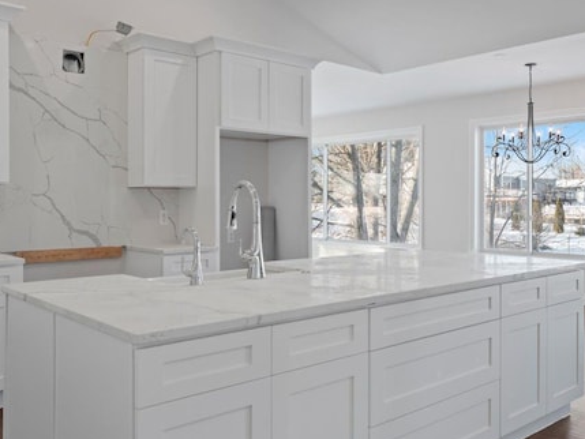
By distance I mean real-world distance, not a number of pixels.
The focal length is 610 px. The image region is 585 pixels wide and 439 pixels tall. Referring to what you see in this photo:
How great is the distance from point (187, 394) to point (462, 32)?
14.0ft

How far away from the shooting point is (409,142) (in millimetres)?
8260

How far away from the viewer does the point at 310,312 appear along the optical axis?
1.91 meters

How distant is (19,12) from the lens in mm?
3754

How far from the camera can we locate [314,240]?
9767mm

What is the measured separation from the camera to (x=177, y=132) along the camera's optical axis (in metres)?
4.53

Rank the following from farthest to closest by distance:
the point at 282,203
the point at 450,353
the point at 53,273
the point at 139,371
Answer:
1. the point at 282,203
2. the point at 53,273
3. the point at 450,353
4. the point at 139,371

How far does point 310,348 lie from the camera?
1924 mm

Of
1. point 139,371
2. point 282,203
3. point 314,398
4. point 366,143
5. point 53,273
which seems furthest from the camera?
point 366,143

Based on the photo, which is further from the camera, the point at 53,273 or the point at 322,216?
the point at 322,216

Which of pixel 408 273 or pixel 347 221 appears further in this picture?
pixel 347 221

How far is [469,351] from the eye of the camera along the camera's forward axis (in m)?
2.49

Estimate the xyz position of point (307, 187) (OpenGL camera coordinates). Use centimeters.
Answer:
(13, 27, -501)

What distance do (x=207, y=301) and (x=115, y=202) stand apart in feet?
9.01

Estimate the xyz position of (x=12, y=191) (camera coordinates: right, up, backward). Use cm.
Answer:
(-179, 18, -405)

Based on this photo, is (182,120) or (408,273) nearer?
(408,273)

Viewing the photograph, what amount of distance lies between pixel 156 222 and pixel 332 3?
238cm

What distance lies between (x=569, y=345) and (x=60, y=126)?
3458 mm

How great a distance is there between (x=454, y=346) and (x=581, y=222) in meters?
4.87

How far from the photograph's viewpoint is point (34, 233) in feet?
13.6

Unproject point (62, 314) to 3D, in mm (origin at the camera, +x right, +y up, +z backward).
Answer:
(-699, -288, -1919)

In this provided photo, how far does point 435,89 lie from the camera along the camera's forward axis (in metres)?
7.00

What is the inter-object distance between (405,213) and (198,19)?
14.5 ft
